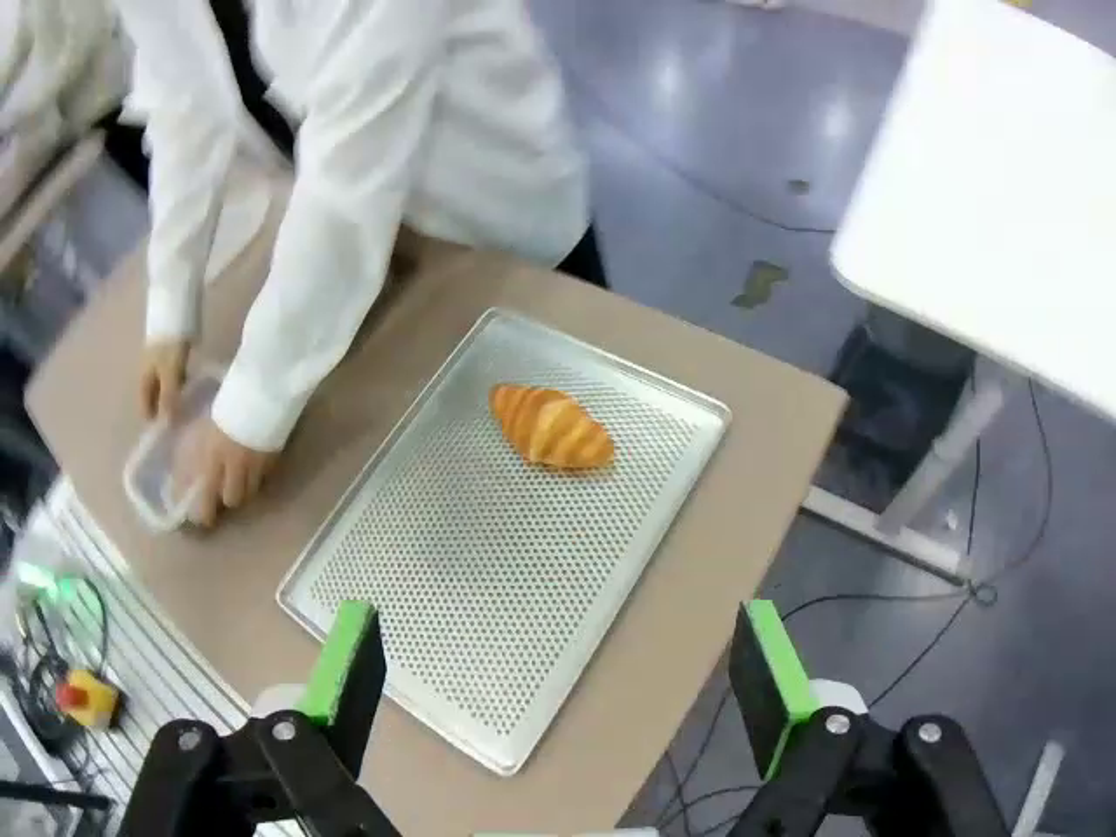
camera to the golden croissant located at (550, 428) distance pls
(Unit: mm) Looks like 597 millimetres.
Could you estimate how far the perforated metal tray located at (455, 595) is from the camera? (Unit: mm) Its depth is about 583 millimetres.
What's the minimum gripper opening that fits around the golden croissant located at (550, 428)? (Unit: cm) About 7.4 centimetres across.
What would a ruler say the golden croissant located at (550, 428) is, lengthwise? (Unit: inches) 4.7 inches or so.
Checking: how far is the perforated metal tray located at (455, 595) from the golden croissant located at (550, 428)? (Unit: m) Estimated: 0.183 metres.
